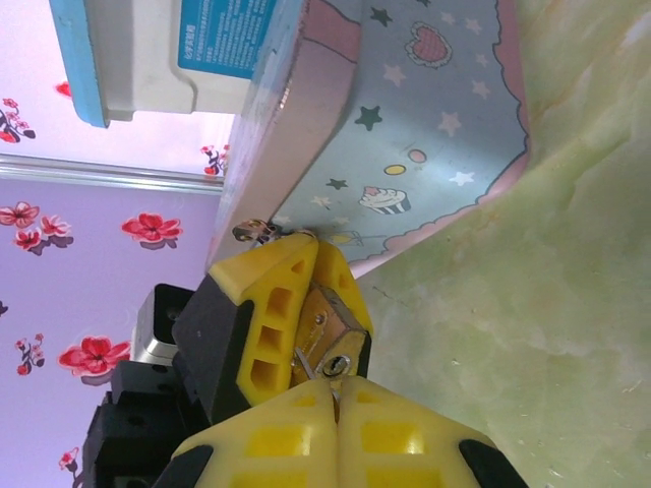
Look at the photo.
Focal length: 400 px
Q: I need to know: is pixel (192,177) over 70 centimeters from the camera? (Y/N)
A: Y.
Q: What distance is the greenish marbled counter located at (539,305) from the camera at? [centimetres]
A: About 13.9 centimeters.
Q: Camera distance of pixel (361,301)? [centimetres]
A: About 15.5 centimeters.
Q: is the camera less than 6 centimeters away from the small brass-gold padlock located at (328,323)
(Y/N)
A: N.
Q: Give me the range from the camera to pixel (619,100). [centimetres]
A: About 11.7 centimeters.
